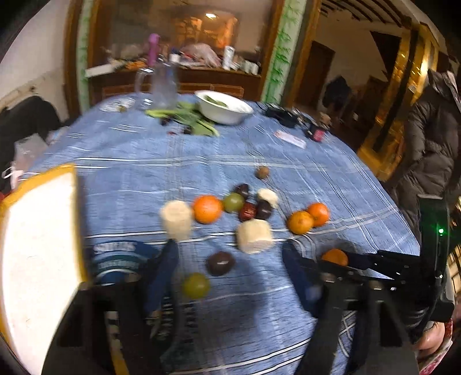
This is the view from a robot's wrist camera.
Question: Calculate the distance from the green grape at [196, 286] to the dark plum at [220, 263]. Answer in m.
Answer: 0.032 meters.

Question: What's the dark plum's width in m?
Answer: 0.029 meters.

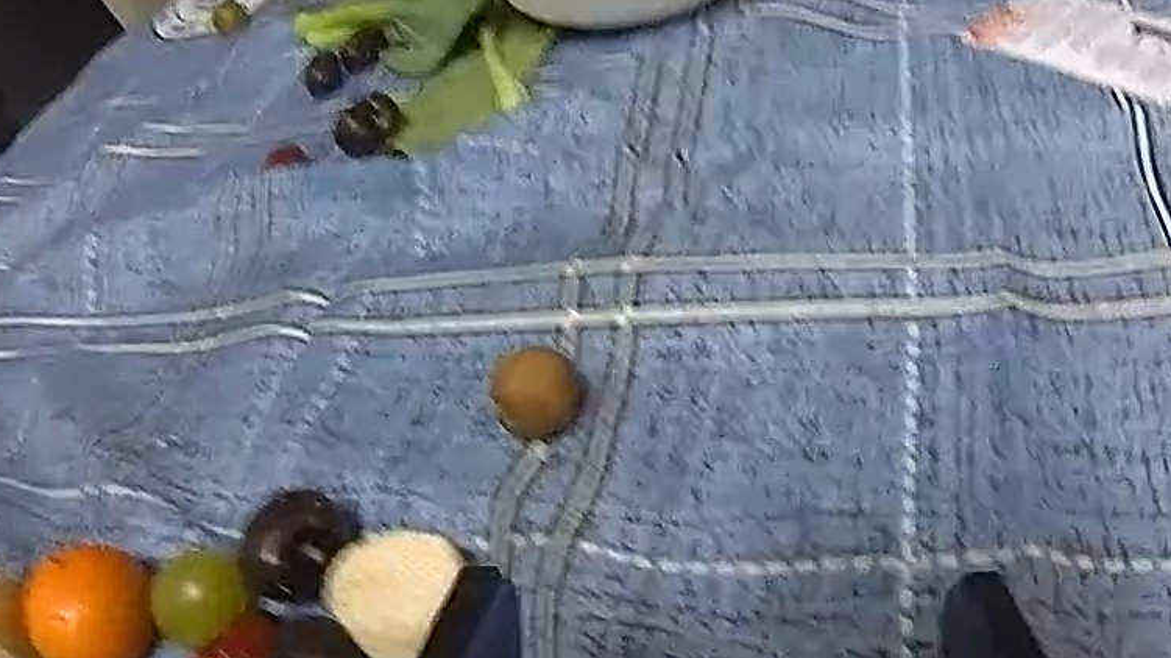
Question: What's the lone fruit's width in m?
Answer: 0.022 meters.

